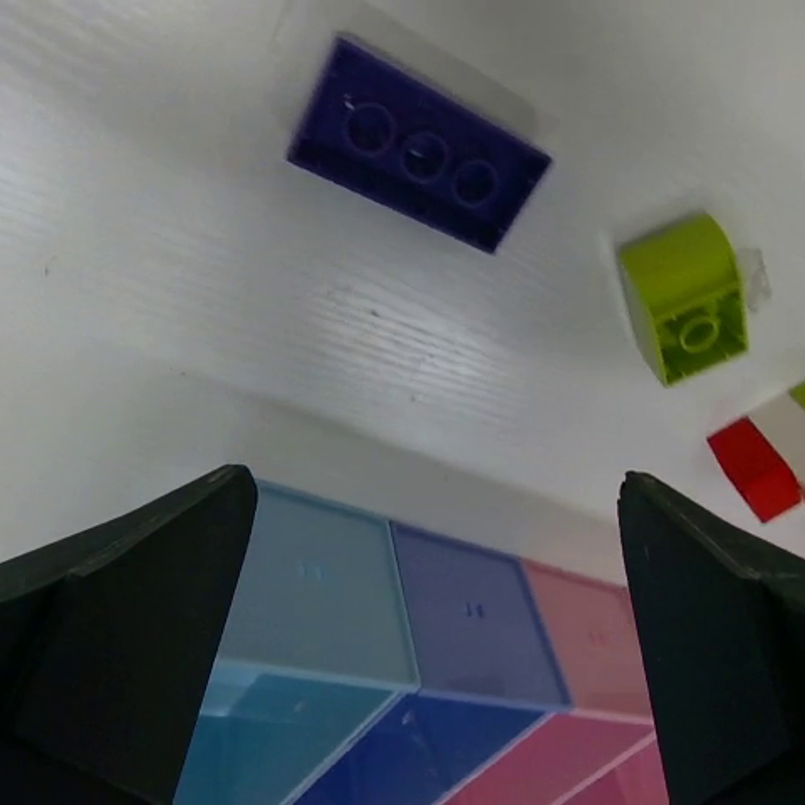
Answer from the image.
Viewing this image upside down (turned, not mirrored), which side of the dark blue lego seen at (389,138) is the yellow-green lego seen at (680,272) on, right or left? left
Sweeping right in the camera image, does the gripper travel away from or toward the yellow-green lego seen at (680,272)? toward
